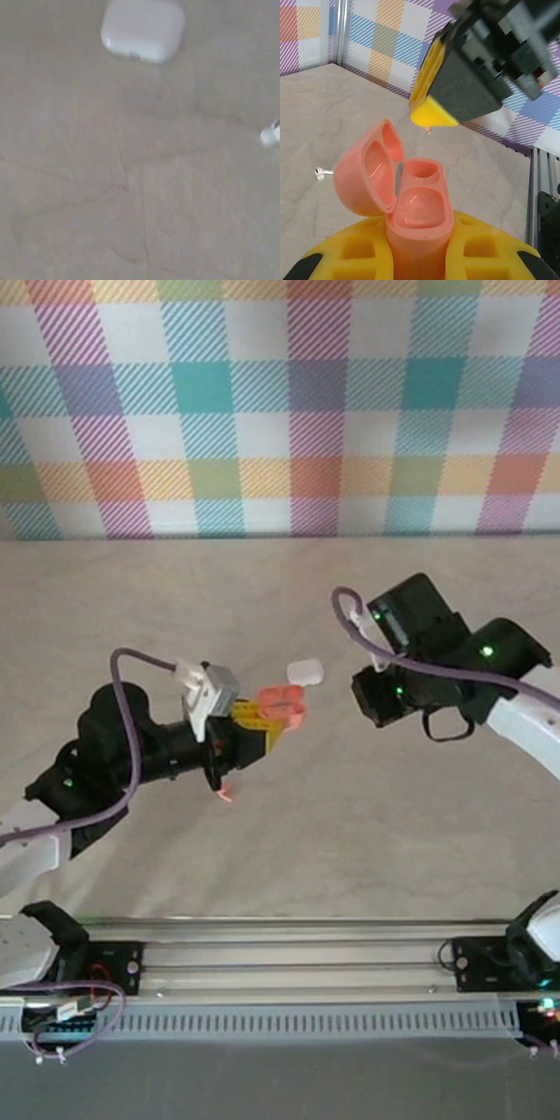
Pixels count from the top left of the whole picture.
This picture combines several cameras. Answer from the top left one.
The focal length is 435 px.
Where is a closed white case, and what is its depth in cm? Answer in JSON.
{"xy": [142, 26], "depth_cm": 31.7}
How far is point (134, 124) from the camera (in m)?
0.330
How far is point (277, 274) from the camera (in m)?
0.312
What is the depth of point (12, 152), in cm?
33.4
